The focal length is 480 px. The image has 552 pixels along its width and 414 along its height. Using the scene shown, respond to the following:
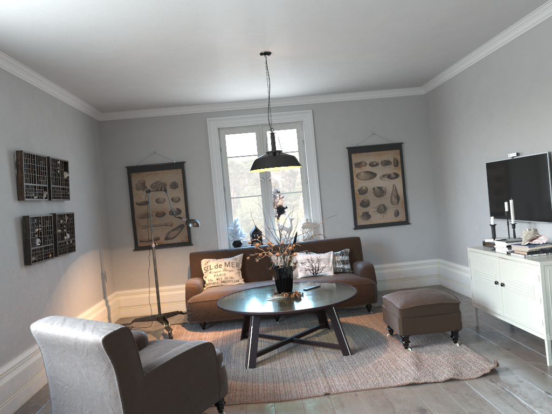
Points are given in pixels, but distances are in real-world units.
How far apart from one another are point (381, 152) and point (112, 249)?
388cm

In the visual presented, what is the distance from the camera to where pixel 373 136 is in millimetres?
6606

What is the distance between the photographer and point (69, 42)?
12.1 ft

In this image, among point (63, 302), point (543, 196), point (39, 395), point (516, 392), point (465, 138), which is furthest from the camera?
point (465, 138)

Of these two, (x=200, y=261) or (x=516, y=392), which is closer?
(x=516, y=392)

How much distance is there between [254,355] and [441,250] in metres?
3.62

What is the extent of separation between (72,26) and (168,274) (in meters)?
3.78

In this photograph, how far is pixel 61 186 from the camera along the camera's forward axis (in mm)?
4736

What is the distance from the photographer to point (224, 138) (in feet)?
21.4

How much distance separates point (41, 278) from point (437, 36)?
4.20 m

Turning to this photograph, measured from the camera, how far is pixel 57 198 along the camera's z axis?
184 inches

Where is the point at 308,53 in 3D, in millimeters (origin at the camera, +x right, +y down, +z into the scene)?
(309, -1431, 4536)

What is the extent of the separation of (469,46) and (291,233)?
3.18m

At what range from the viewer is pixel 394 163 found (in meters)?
6.58

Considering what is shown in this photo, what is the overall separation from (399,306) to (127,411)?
2.37 m

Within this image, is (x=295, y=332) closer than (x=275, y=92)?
Yes

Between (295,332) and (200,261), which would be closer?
(295,332)

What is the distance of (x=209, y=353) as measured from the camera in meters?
2.96

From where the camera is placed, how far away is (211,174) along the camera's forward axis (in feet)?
21.3

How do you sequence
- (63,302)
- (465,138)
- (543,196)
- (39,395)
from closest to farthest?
1. (39,395)
2. (543,196)
3. (63,302)
4. (465,138)

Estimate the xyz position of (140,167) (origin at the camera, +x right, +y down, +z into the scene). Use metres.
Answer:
(-1.81, -0.48, 6.39)

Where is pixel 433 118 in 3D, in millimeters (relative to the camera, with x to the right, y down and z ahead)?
(2117, -1142, 6419)

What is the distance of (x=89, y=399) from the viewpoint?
2639 millimetres
